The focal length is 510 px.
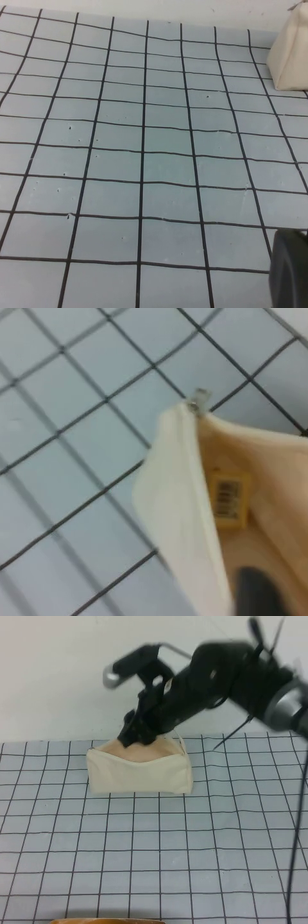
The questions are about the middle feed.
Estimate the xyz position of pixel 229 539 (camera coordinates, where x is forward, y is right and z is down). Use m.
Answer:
(0.331, 0.048, 0.049)

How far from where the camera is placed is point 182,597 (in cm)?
32.1

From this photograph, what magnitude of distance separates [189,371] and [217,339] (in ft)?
0.108

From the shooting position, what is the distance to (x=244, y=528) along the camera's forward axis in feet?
1.089

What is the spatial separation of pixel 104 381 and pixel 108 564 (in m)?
0.131

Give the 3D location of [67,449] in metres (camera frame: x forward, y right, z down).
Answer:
(0.351, -0.060, -0.009)

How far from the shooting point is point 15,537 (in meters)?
0.330

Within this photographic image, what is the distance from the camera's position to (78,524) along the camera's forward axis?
336mm

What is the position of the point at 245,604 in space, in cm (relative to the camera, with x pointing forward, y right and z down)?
(9.8, 1.7, 2.7)

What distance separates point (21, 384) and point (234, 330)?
16.1cm

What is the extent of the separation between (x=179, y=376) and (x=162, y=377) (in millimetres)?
12

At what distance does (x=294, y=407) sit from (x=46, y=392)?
17.4 cm

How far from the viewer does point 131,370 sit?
14.59 inches

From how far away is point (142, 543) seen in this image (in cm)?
32.6

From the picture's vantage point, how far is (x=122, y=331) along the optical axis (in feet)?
1.246

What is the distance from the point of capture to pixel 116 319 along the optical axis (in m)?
0.384

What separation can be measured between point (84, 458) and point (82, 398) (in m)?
0.050

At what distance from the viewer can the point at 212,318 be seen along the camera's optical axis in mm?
386
